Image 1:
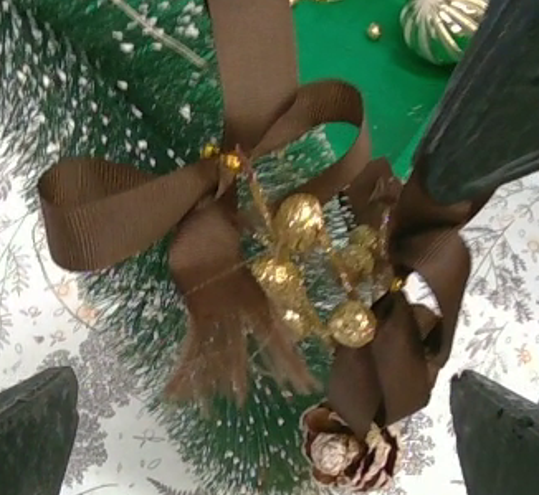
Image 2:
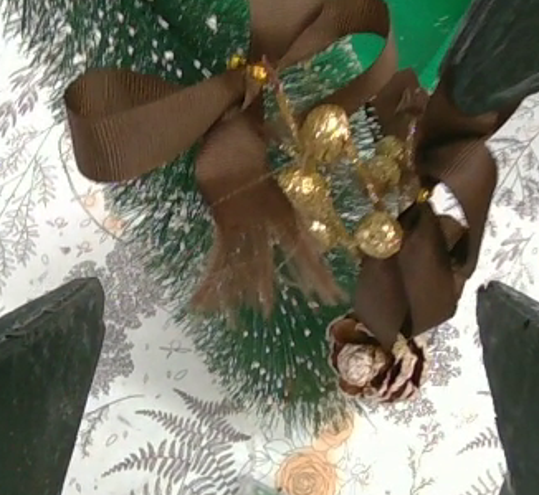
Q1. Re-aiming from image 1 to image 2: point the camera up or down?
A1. Down

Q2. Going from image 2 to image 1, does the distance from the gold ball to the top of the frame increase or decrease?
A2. Increase

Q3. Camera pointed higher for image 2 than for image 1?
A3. No

